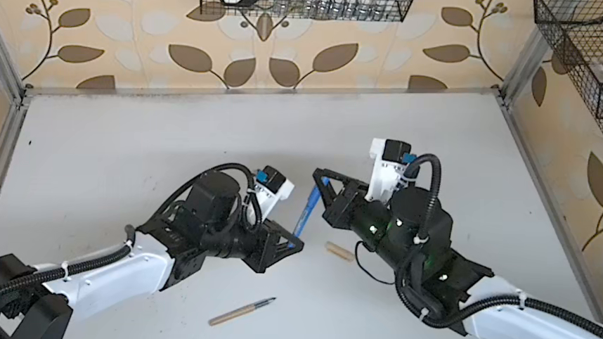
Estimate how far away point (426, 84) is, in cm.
123.6
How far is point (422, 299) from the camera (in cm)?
61.8
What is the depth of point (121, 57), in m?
1.19
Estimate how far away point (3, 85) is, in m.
1.22
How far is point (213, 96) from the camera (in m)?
1.22
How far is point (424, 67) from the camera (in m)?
1.20
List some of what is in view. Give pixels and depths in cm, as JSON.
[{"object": "beige pen cap", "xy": [347, 255], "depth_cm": 95.0}]
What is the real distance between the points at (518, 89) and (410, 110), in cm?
25.1
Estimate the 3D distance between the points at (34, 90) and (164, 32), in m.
0.38
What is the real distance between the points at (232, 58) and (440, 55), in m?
0.47
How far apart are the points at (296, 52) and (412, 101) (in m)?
0.30
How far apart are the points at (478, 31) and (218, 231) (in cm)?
79.1
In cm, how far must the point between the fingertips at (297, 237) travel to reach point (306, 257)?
3.4
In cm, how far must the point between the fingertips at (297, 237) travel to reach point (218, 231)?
17.6
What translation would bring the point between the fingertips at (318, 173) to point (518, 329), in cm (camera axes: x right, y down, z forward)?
15.9, 14.5, -27.0
